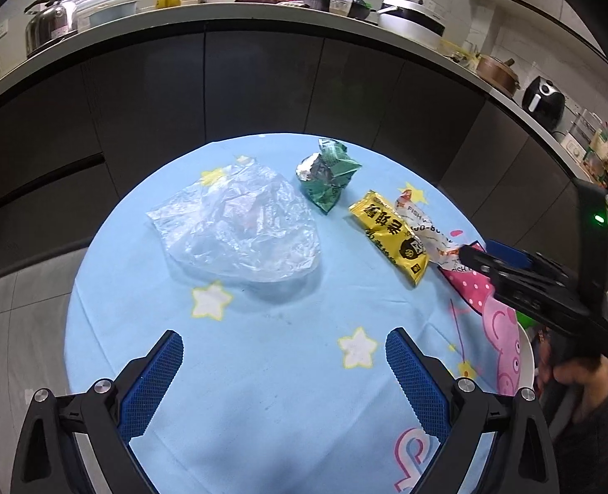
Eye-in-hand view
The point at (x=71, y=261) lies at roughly 0.719 metres from the camera.
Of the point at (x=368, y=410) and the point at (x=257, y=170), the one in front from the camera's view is the point at (x=368, y=410).
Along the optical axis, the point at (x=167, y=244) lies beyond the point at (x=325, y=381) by 0.045 metres.
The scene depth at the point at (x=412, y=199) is 0.358 metres.
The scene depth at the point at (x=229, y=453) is 0.135 metres.
